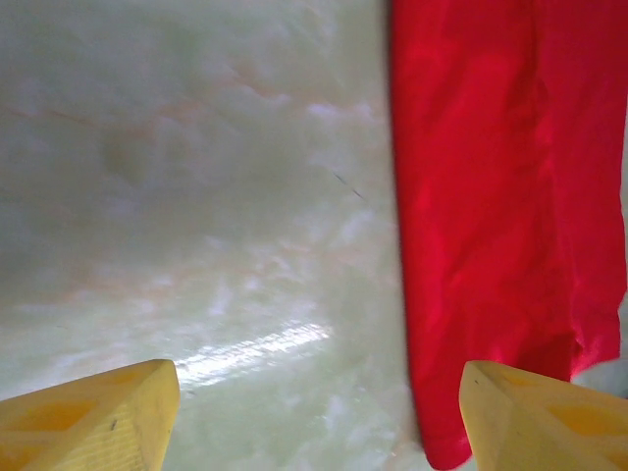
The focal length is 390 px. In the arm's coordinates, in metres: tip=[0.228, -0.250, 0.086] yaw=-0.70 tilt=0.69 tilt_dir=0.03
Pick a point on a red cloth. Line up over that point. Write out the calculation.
Red cloth: at (508, 87)
Where the gripper would land: (226, 297)
Error right in the picture ≈ 0.165 m
Error up in the picture ≈ 0.109 m
Picture right, in the arm's axes = (cos(yaw), sin(yaw)) = (cos(-0.70), sin(-0.70)) = (0.765, -0.644)
Picture up, in the arm's axes = (-sin(yaw), cos(yaw)) = (0.644, 0.765)
Move = error right × picture right + error up × picture up = 0.165 × (0.765, -0.644) + 0.109 × (0.644, 0.765) = (0.196, -0.023) m
New position = tip + move = (0.228, -0.250) + (0.196, -0.023) = (0.424, -0.273) m
Length of the move = √(0.196² + (-0.023)²) = 0.197 m
Lined up already (within 0.02 m)? 0.197 ≥ 0.02, so no
